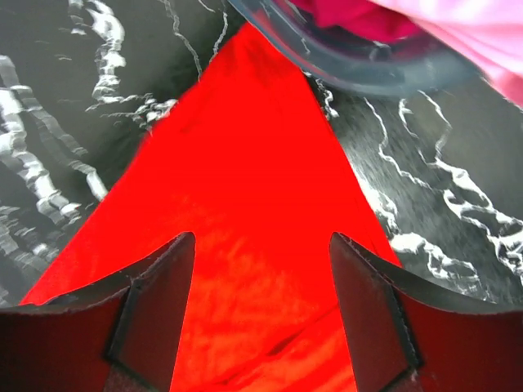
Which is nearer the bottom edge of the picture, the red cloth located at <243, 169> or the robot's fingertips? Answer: The robot's fingertips are closer to the bottom edge than the red cloth located at <243, 169>.
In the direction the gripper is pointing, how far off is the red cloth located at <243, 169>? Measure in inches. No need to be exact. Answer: Looks like 4 inches.
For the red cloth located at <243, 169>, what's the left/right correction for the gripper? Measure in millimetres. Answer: Best guess: 14 millimetres left.
